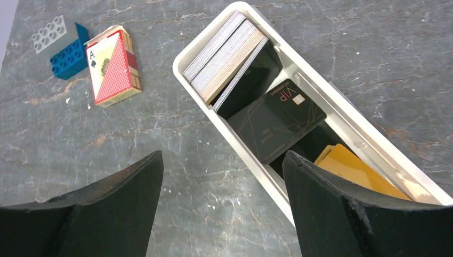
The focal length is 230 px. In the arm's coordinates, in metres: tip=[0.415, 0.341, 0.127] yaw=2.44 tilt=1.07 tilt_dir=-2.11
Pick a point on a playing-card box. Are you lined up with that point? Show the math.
Playing-card box: at (112, 62)
Spot straight below the gripper: (243, 158)
Offset right in the picture: about -0.190 m
Offset up in the picture: about 0.134 m
Picture right, in the arm's axes = (cos(yaw), sin(yaw)) = (cos(2.44), sin(2.44)) = (-0.764, 0.645)
Picture up, in the arm's axes = (-sin(yaw), cos(yaw)) = (-0.645, -0.764)
Move = offset right * picture right + offset up * picture up = -0.190 * (-0.764, 0.645) + 0.134 * (-0.645, -0.764) = (0.059, -0.225) m
Goal = tip + move = (0.415, 0.341) + (0.059, -0.225) = (0.474, 0.116) m
Length of the move = sqrt(0.059^2 + (-0.225)^2) = 0.233 m
Lined up (within 0.02 m)? 0.233 >= 0.02, so no
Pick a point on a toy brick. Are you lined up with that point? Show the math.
Toy brick: at (68, 61)
Spot straight below the gripper: (243, 158)
Offset right in the picture: about -0.269 m
Offset up in the picture: about 0.145 m
Picture right, in the arm's axes = (cos(yaw), sin(yaw)) = (cos(2.44), sin(2.44)) = (-0.764, 0.645)
Picture up, in the arm's axes = (-sin(yaw), cos(yaw)) = (-0.645, -0.764)
Move = offset right * picture right + offset up * picture up = -0.269 * (-0.764, 0.645) + 0.145 * (-0.645, -0.764) = (0.112, -0.284) m
Goal = tip + move = (0.415, 0.341) + (0.112, -0.284) = (0.527, 0.057) m
Length of the move = sqrt(0.112^2 + (-0.284)^2) = 0.305 m
Lined up (within 0.02 m)? 0.305 >= 0.02, so no
